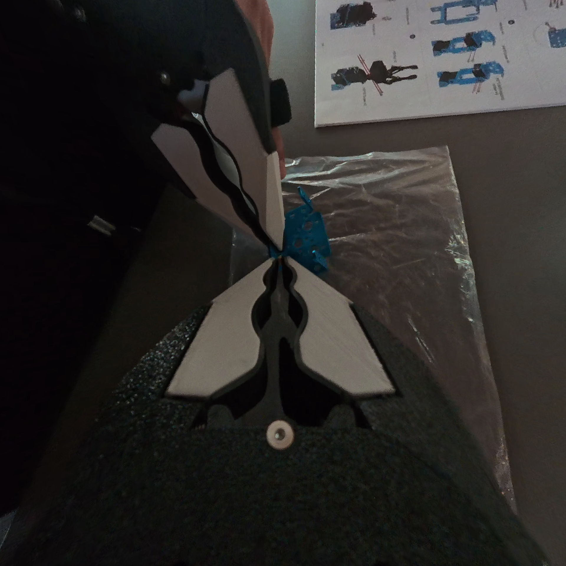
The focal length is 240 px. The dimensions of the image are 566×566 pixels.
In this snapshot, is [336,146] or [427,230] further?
[336,146]

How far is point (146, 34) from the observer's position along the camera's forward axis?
0.109 meters

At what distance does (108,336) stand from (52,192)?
0.108m

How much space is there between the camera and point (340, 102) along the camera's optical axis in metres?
0.224

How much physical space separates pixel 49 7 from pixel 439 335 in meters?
0.286

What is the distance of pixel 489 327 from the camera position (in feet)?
0.508

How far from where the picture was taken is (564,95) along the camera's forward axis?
193 mm

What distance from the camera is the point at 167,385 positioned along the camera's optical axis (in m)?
0.066

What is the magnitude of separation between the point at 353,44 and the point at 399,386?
325 millimetres

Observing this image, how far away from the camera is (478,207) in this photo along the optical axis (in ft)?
0.585

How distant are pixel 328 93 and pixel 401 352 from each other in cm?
25.6

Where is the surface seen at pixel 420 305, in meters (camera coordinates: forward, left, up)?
(0.165, -0.095, -0.016)

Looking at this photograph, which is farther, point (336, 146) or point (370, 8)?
point (370, 8)

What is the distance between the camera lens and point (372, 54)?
0.770ft

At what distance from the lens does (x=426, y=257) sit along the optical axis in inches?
6.82

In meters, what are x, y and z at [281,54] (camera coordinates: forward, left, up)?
(0.254, 0.001, 0.245)

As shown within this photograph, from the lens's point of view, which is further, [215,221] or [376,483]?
[215,221]

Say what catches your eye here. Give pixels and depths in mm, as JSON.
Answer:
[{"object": "printed instruction sheet", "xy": [429, 61], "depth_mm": 223}, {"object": "plastic bag", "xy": [398, 245], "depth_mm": 179}]
